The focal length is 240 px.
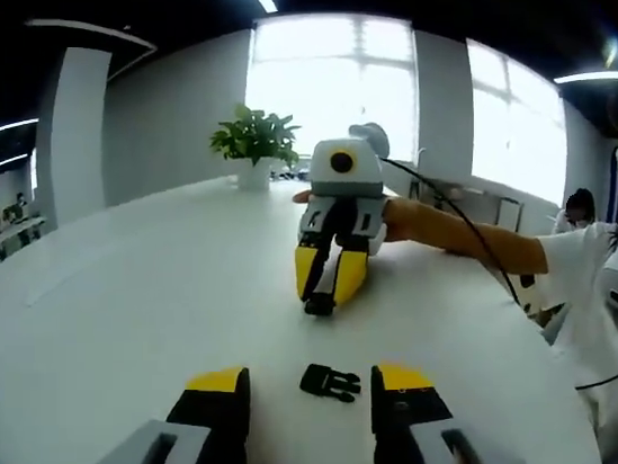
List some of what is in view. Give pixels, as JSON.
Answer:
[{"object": "white table", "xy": [100, 313]}]

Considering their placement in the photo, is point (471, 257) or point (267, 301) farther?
point (471, 257)

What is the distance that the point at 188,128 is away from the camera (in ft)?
7.358

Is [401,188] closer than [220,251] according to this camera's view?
No

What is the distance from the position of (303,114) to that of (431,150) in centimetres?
131.7

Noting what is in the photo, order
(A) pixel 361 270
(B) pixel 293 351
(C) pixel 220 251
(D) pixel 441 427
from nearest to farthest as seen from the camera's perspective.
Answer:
(D) pixel 441 427
(B) pixel 293 351
(A) pixel 361 270
(C) pixel 220 251

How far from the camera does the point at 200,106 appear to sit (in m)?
2.170

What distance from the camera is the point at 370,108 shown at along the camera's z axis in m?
2.092

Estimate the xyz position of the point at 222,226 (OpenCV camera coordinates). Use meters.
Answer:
(-0.156, -0.011, 0.410)

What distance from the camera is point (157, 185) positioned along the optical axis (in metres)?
2.439

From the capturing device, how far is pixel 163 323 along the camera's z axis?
15.5cm

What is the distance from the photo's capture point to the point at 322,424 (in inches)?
3.54

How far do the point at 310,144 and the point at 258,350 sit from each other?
92.94 inches

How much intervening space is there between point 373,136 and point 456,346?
21.5 cm

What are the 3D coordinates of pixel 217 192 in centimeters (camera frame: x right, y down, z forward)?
(-34.3, -15.8, 84.9)

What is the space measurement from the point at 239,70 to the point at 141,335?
2.718 meters

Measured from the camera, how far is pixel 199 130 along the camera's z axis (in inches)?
88.31

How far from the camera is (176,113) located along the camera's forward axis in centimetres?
219.4
